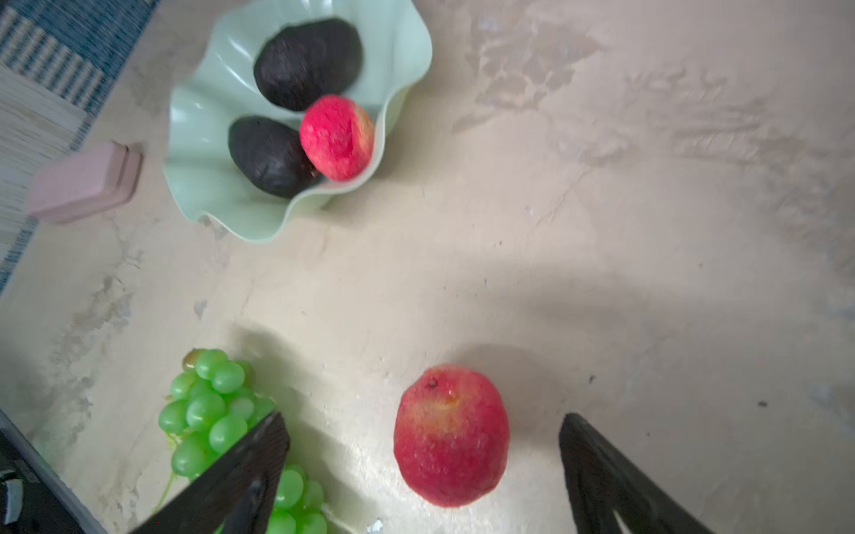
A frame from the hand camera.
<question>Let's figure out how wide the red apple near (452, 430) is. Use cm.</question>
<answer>5.3 centimetres</answer>
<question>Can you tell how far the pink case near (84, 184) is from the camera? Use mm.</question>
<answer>345 millimetres</answer>
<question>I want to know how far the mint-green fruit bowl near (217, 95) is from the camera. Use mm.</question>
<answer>273 millimetres</answer>
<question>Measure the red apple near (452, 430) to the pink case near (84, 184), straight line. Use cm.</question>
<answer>48.1 centimetres</answer>
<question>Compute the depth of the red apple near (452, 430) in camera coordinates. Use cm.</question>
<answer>13.3 centimetres</answer>
